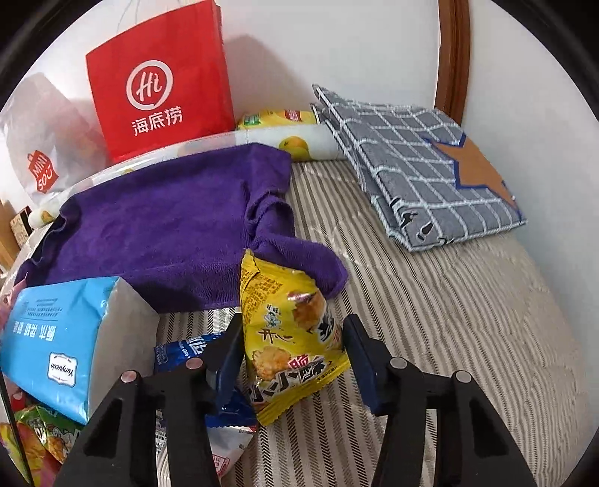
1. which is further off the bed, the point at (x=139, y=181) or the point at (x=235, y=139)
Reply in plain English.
The one that's higher is the point at (x=235, y=139).
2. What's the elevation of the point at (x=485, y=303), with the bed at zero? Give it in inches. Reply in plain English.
Relative to the bed, the height of the point at (x=485, y=303) is 0.0 inches.
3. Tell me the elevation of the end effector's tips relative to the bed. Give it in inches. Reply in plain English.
To bring its tips level with the bed, the hand must descend 0.6 inches.
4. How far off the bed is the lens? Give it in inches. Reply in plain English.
The camera is 5.4 inches above the bed.
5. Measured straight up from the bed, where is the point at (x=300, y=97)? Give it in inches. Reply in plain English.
Measured up from the bed, the point at (x=300, y=97) is at 3.0 inches.
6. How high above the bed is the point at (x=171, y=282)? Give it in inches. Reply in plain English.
The point at (x=171, y=282) is 1.2 inches above the bed.
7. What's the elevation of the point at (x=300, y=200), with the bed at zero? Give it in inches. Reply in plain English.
Measured up from the bed, the point at (x=300, y=200) is at 0.0 inches.
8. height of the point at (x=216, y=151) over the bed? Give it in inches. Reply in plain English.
Relative to the bed, the height of the point at (x=216, y=151) is 1.5 inches.
